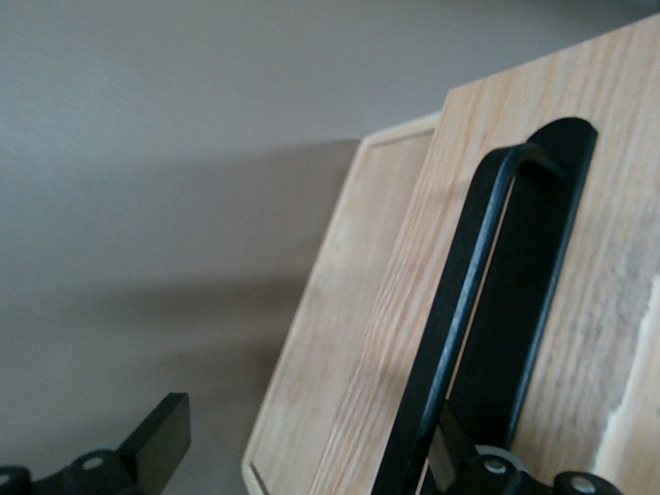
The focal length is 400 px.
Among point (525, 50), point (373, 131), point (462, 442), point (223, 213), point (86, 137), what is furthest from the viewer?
point (525, 50)

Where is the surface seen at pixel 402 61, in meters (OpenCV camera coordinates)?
(0.070, -0.193, 0.401)

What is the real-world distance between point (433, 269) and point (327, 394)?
0.526 ft

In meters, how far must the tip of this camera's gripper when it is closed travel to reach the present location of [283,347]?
0.217

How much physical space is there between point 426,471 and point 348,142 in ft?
0.980

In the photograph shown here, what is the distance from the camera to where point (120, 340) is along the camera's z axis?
30.9cm

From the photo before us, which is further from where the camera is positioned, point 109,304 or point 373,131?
point 373,131

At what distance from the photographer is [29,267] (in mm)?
278

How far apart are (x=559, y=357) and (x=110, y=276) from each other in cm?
29.7

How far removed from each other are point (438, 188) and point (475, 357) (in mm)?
90

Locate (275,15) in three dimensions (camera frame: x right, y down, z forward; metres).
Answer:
(-0.049, -0.202, 0.338)

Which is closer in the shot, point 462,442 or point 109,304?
point 462,442

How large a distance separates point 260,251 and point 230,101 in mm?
128

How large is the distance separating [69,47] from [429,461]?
334 millimetres

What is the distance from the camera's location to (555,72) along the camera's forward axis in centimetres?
17.0

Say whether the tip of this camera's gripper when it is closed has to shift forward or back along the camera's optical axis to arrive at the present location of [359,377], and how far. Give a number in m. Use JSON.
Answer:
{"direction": "forward", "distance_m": 0.043}

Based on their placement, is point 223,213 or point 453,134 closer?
point 453,134

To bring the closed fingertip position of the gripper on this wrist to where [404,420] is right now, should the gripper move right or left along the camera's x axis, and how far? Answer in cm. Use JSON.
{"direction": "right", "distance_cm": 3.5}

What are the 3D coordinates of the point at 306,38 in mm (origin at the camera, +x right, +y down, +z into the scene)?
(-23, -190, 353)

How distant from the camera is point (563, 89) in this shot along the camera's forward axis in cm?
16.4

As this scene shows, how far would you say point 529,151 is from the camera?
0.443ft

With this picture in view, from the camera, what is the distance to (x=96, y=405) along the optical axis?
0.306 meters

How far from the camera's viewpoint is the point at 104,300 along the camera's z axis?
0.989 ft

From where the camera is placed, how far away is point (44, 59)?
271 mm

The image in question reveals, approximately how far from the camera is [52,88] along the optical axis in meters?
0.274

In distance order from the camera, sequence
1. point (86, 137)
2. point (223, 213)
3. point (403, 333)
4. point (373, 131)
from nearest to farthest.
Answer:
1. point (403, 333)
2. point (86, 137)
3. point (223, 213)
4. point (373, 131)

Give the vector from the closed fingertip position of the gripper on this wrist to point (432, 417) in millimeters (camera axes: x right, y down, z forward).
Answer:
(43, -1, -40)
